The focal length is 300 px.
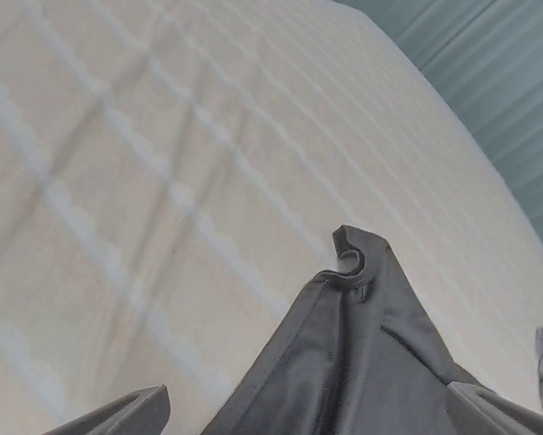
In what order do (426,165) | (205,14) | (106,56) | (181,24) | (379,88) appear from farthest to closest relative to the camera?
(379,88) → (426,165) → (205,14) → (181,24) → (106,56)

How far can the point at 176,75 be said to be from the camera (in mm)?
298

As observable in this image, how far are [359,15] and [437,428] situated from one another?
4.250ft

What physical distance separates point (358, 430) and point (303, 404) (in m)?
0.059

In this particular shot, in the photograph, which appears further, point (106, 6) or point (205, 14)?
point (205, 14)

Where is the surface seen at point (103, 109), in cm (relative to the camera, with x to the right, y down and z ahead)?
(-14.0, -9.0, 23.2)

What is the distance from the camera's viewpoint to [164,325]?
0.178 meters

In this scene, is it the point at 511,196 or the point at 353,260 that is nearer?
the point at 353,260

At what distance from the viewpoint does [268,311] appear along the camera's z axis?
0.721ft

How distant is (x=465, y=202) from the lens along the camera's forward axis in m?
0.577

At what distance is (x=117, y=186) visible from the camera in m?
0.208

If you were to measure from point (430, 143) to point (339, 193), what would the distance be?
0.435 metres

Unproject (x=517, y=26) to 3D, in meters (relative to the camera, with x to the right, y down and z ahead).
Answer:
(1.040, -0.874, 0.943)

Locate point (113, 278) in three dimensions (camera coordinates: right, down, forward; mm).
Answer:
(-99, 36, 177)

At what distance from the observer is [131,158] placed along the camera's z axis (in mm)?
225

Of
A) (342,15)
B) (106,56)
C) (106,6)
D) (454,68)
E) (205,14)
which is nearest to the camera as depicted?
(106,56)

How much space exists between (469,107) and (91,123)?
155.9cm

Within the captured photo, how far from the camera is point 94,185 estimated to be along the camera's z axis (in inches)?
7.84

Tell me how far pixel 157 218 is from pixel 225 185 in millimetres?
69

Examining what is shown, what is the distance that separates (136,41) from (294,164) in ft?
0.723

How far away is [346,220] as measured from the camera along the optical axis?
1.047 ft

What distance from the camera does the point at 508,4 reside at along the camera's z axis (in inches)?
36.35
